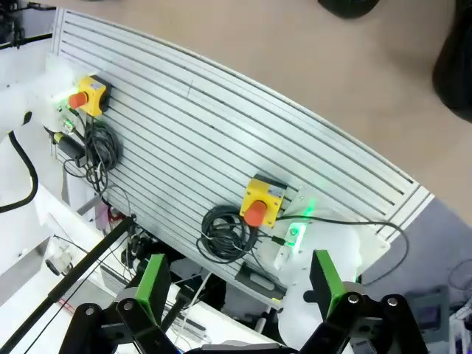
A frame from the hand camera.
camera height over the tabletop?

467 mm.

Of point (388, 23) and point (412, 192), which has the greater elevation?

Point (388, 23).

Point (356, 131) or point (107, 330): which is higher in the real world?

Point (107, 330).

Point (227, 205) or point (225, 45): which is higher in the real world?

Point (225, 45).

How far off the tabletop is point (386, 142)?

132 mm.

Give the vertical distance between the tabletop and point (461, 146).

132 mm.

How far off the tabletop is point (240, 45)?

134 mm.

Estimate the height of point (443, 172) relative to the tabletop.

132 mm.

